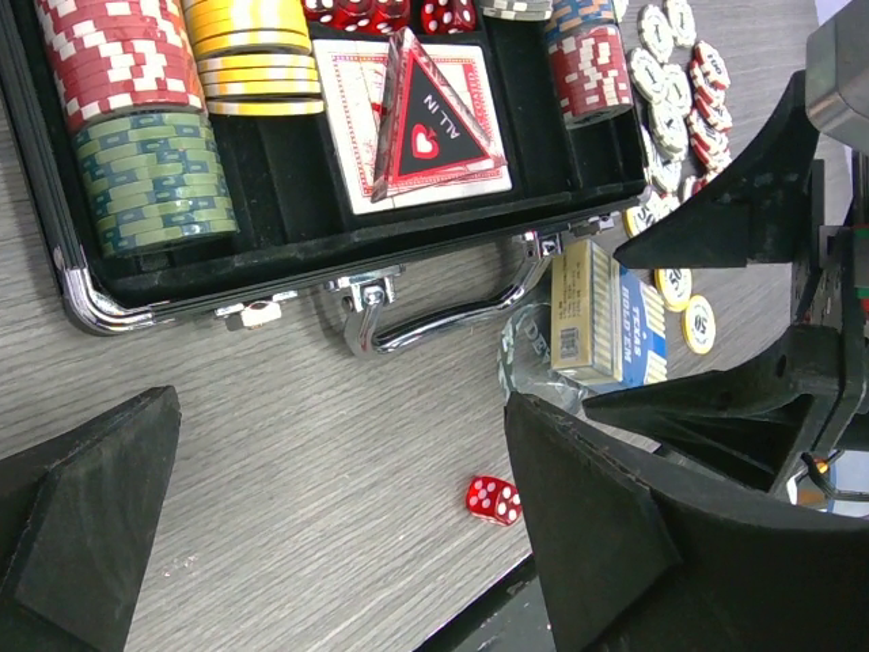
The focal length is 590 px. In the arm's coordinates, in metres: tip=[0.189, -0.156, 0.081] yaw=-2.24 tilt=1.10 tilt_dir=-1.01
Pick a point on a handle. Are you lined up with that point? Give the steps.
Handle: pixel (372, 285)
Spot straight below the gripper: (227, 400)
Error right in the image ≈ 0.041 m
Error up in the image ≈ 0.041 m
Image right, in the arm's axes = (cos(yaw), sin(yaw)) = (cos(-2.24), sin(-2.24)) = (-0.620, -0.784)
Image up, in the arm's axes = (-sin(yaw), cos(yaw)) = (0.784, -0.620)
Move = error right × image right + error up × image up = 0.041 × (-0.620, -0.784) + 0.041 × (0.784, -0.620) = (0.007, -0.058) m
Goal = tip + move = (0.189, -0.156) + (0.007, -0.058) = (0.196, -0.214) m
Distance to move = √(0.007² + (-0.058)²) = 0.058 m
Lined up (within 0.02 m)? 0.058 ≥ 0.02, so no
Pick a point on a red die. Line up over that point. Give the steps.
Red die: pixel (492, 495)
Spot straight below the gripper: (227, 400)
Error right in the image ≈ 0.125 m
Error up in the image ≈ -0.042 m
Image right, in the arm's axes = (cos(yaw), sin(yaw)) = (cos(-2.24), sin(-2.24)) = (-0.620, -0.784)
Image up, in the arm's axes = (-sin(yaw), cos(yaw)) = (0.784, -0.620)
Move = error right × image right + error up × image up = 0.125 × (-0.620, -0.784) + (-0.042) × (0.784, -0.620) = (-0.110, -0.072) m
Goal = tip + move = (0.189, -0.156) + (-0.110, -0.072) = (0.079, -0.228) m
Distance to move = √((-0.110)² + (-0.072)²) = 0.131 m
Lined up before moving (within 0.02 m)? 0.131 ≥ 0.02, so no
